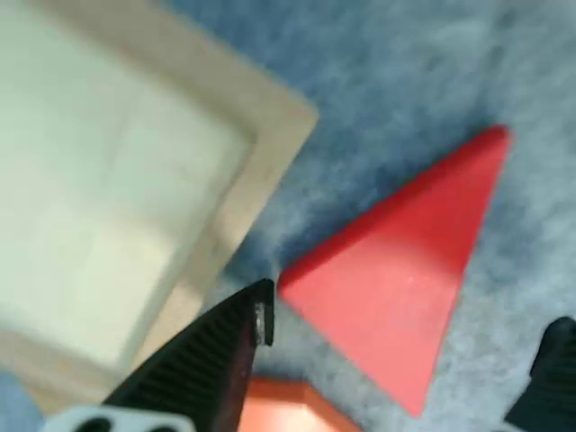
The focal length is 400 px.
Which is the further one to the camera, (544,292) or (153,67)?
(544,292)

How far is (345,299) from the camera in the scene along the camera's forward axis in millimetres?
116

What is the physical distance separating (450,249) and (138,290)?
0.091 m

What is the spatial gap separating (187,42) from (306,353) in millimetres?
100

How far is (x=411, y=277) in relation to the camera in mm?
111

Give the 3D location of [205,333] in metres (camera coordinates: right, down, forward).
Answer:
(-0.022, 0.028, 0.096)

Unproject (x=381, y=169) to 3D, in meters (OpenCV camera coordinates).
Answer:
(0.021, -0.012, 0.104)

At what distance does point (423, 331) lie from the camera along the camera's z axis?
120mm

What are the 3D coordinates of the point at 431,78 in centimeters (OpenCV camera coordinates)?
(3.0, -3.1, 9.3)

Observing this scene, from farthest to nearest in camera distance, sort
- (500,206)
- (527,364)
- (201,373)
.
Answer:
(527,364)
(500,206)
(201,373)

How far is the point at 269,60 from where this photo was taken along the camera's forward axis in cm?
9.3

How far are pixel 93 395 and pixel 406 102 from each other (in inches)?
5.35

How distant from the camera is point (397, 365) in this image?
0.418 feet

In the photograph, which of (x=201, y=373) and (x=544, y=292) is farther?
(x=544, y=292)

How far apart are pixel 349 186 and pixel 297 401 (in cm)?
7.5

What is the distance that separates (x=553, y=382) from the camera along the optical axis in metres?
0.081

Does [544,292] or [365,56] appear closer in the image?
[365,56]

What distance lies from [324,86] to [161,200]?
0.052 meters

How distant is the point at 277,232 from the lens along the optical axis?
115mm

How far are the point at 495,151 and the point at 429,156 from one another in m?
0.015

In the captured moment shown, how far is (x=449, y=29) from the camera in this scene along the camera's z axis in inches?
3.46

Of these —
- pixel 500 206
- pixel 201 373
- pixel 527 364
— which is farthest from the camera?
pixel 527 364

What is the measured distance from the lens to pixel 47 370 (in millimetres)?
135
